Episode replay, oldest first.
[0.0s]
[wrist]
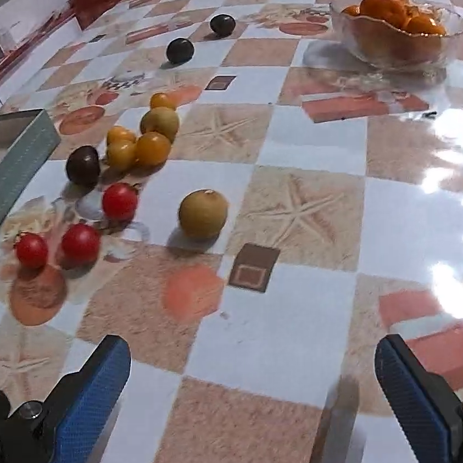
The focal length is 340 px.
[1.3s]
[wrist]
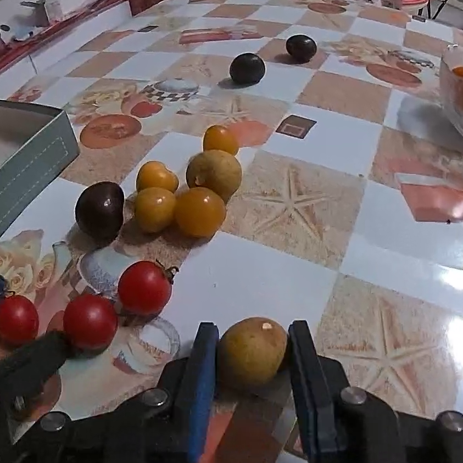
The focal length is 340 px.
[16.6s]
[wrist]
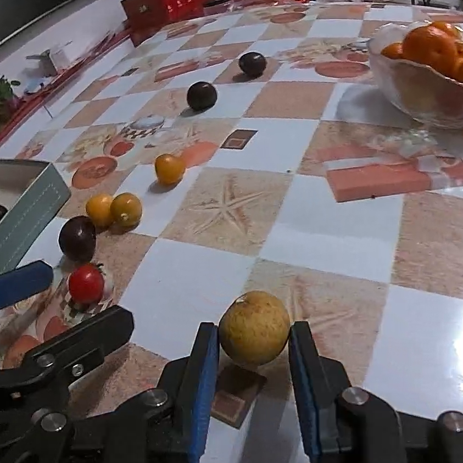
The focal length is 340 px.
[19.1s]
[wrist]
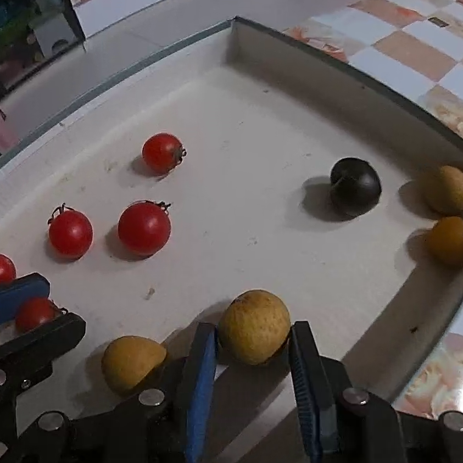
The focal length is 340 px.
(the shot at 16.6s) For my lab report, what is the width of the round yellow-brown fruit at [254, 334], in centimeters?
About 2.4 centimeters, judging by the image.
